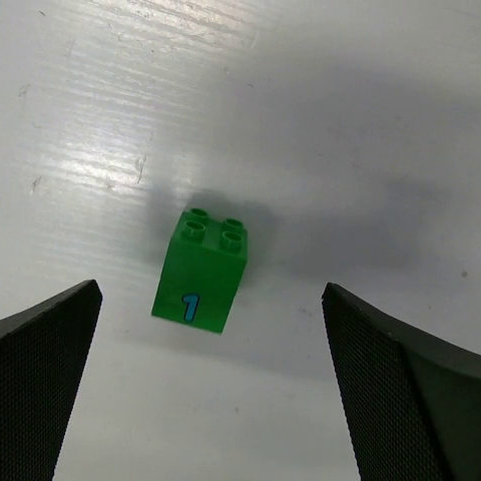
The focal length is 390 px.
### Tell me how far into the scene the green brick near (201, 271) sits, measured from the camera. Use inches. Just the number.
6

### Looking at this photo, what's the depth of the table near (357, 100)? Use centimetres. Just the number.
16

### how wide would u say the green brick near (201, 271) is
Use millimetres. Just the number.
31

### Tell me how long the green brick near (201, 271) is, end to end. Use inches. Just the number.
2

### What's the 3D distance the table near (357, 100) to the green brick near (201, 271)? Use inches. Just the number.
4

